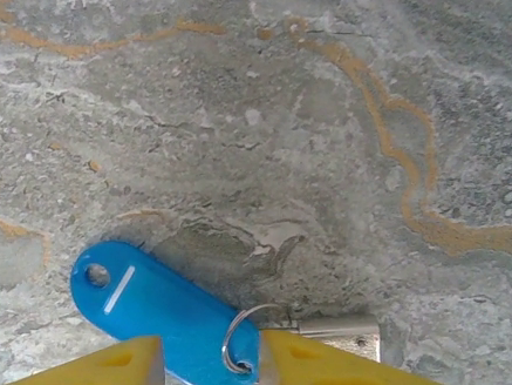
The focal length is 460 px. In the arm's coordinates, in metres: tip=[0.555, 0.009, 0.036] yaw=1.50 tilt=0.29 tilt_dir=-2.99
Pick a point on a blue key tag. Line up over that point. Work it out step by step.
Blue key tag: at (147, 304)
Going straight down, the gripper lands at: (214, 332)
Offset right in the picture ≈ -0.016 m
Offset up in the picture ≈ 0.007 m
Picture right, in the arm's axes = (cos(yaw), sin(yaw)) = (cos(1.50), sin(1.50)) = (0.071, 0.997)
Picture up, in the arm's axes = (-sin(yaw), cos(yaw)) = (-0.997, 0.071)
Move = offset right · picture right + offset up · picture up = -0.016 · (0.071, 0.997) + 0.007 · (-0.997, 0.071) = (-0.008, -0.015) m
Goal = tip + move = (0.555, 0.009) + (-0.008, -0.015) = (0.547, -0.006) m
Distance to move = √((-0.008)² + (-0.015)²) = 0.017 m
Lined up before the move (within 0.02 m)? 0.017 < 0.02, so yes
